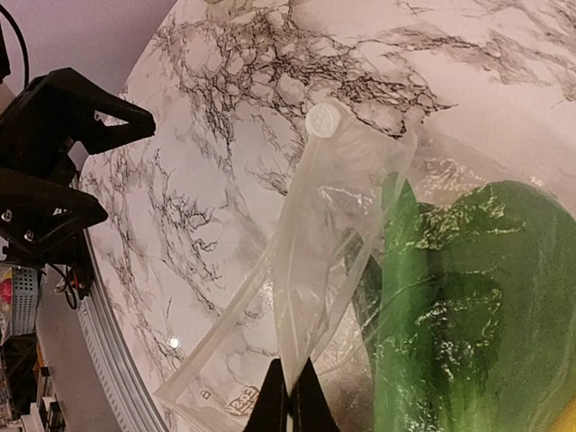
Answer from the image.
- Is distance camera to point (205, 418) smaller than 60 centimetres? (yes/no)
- yes
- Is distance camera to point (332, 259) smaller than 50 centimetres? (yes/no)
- yes
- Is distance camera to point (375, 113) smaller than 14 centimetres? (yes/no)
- no
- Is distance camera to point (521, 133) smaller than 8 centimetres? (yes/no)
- no
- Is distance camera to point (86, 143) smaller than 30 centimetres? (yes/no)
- yes
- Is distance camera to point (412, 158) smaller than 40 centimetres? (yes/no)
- yes
